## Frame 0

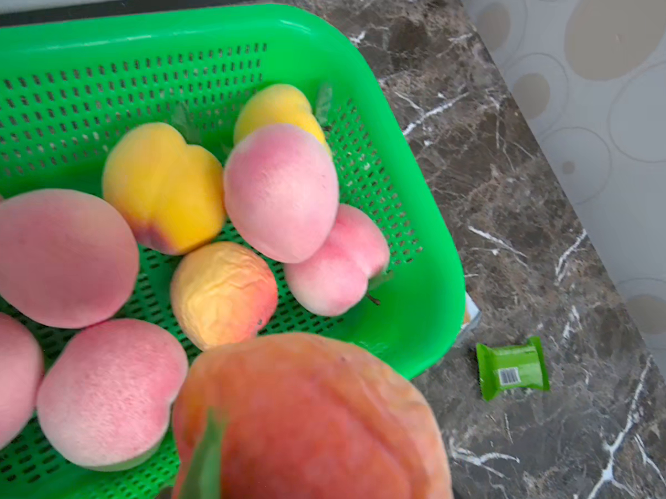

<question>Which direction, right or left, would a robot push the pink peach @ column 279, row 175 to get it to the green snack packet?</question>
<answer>right</answer>
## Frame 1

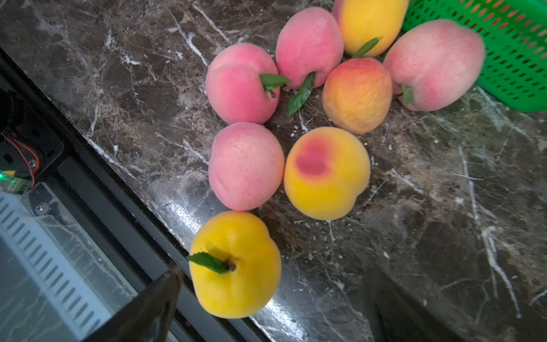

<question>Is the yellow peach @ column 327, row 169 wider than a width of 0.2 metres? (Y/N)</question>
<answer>N</answer>
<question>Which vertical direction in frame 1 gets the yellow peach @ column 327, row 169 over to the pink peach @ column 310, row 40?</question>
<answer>up</answer>
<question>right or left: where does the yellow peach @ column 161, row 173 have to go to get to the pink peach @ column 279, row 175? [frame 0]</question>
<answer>right</answer>
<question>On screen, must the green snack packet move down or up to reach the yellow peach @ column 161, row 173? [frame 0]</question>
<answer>up</answer>
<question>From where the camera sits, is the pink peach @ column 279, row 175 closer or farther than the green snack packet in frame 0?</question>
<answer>closer</answer>
